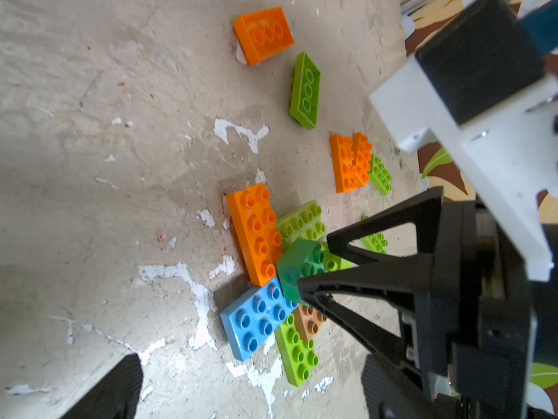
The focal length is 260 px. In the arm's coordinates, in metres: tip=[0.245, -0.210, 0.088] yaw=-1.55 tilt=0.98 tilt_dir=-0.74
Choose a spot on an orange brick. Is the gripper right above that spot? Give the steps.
Orange brick: pixel (260, 240)
Going straight down, the gripper lands at: (158, 333)
Gap right in the image ≈ 0.060 m
Gap up in the image ≈ 0.052 m
Image right, in the arm's axes = (cos(yaw), sin(yaw)) = (cos(-1.55), sin(-1.55)) = (0.021, -1.000)
Image up, in the arm's axes = (-sin(yaw), cos(yaw)) = (1.000, 0.021)
Move = gap right × image right + gap up × image up = 0.060 × (0.021, -1.000) + 0.052 × (1.000, 0.021) = (0.053, -0.059) m
Target = tip + move = (0.245, -0.210) + (0.053, -0.059) = (0.298, -0.269) m
Distance to move = √(0.053² + (-0.059)²) = 0.079 m
Lined up (within 0.02 m)? 0.079 ≥ 0.02, so no
